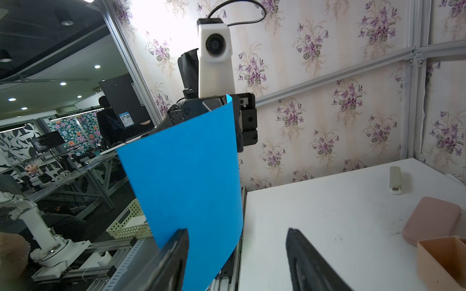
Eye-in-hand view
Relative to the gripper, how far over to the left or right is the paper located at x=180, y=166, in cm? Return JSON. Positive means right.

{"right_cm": -3.0}

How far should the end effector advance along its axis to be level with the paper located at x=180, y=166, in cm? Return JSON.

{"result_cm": 1.1}

